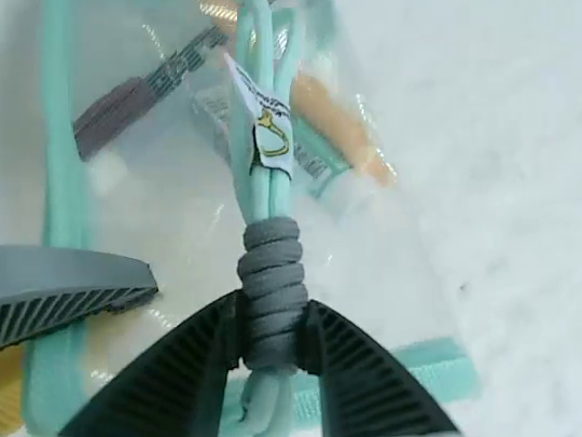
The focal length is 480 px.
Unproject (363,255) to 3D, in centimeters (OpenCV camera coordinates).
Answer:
(4.0, 2.0, 26.6)

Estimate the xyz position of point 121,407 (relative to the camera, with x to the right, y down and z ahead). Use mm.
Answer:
(-31, 35, 89)

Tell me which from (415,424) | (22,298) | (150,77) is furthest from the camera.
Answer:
(150,77)

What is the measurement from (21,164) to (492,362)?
0.913 feet

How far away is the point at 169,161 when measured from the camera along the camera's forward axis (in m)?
0.252

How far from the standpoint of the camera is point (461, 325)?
0.271 meters

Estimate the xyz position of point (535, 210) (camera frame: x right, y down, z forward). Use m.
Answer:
(0.133, -0.004, 0.266)

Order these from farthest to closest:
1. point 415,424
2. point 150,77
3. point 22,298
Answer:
point 150,77 → point 22,298 → point 415,424

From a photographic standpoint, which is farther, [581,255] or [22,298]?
[581,255]

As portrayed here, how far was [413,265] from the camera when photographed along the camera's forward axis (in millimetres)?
268

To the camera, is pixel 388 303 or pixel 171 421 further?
pixel 388 303

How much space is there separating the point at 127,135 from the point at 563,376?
10.69 inches

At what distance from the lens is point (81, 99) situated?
24.3 centimetres

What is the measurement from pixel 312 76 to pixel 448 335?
161 millimetres

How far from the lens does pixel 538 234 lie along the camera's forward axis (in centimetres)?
26.7

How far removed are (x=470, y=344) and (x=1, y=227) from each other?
263 mm

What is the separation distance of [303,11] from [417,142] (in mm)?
90

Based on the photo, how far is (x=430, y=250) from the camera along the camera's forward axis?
26.7 cm

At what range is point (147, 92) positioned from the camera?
24.1 centimetres

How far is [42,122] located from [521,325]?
281mm

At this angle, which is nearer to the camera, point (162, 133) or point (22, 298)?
point (22, 298)

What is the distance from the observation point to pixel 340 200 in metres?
0.263

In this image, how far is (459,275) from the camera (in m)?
0.269
